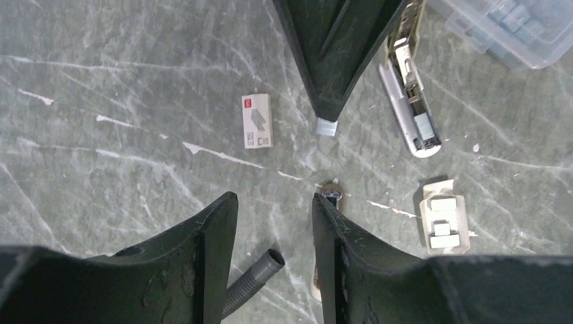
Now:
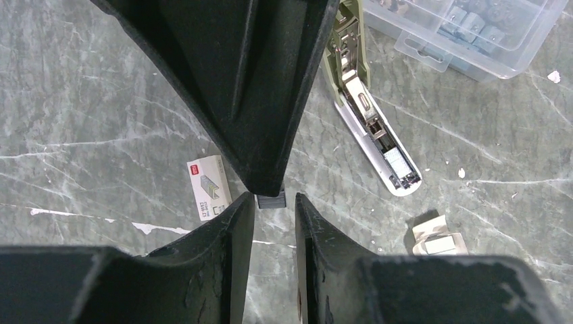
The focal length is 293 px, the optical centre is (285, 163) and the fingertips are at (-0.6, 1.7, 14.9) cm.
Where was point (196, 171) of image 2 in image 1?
[249, 104]
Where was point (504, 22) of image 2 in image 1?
[548, 19]
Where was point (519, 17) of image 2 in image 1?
[561, 17]
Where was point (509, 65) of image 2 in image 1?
[542, 56]
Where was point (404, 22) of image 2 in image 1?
[459, 3]
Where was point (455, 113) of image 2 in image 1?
[482, 94]
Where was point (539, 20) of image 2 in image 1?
out of view
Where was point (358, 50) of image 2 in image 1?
[415, 20]
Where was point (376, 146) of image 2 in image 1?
[409, 109]
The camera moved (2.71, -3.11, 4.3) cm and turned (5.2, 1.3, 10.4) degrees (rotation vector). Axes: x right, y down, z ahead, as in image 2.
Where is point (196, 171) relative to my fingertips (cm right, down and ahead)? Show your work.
Match in image 1: (249, 104)
Lens distortion: small
Corrected for the turn = (249, 104) rotated by (-5.2, -1.3, -10.4) degrees = (235, 139)
Shift in x = 235 - 196 = 39 px
Pixels from centre = 235 - 285 = -50 px
Depth = (focal length * move right - pixels from centre * move ahead) / shift = (293 * 2.71 - (-50) * 4.3) / 39 = (794.03 - (-215)) / 39 = 1009.03 / 39 = 25.9 cm
Right of the camera = (x - centre x) * depth / focal length = (196 - 285) * 25.9 / 293 = -7.9 cm
Down from the camera = (y - centre y) * depth / focal length = (171 - 163) * 25.9 / 293 = 0.7 cm
From the fingertips = (right, down, depth) - fingertips = (-7.9, 0.7, 25.9) - (-0.6, 1.7, 14.9) = (-7.3, -1.0, 11.0) cm
Between the fingers? no
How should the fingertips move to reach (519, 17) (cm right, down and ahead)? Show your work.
Match in image 1: (561, 17)
Lens distortion: small
Corrected for the turn = (561, 17) rotated by (-5.2, -1.3, -10.4) degrees = (510, 8)
Shift in x = 510 - 519 = -9 px, too small to triangulate
Estimated depth ≈ 20.4 cm
Right of the camera ≈ 16.6 cm
Down from the camera ≈ -10.3 cm
From the fingertips = (right, down, depth) - fingertips = (16.6, -10.3, 20.4) - (-0.6, 1.7, 14.9) = (17.2, -12.0, 5.5) cm
Between the fingers? no
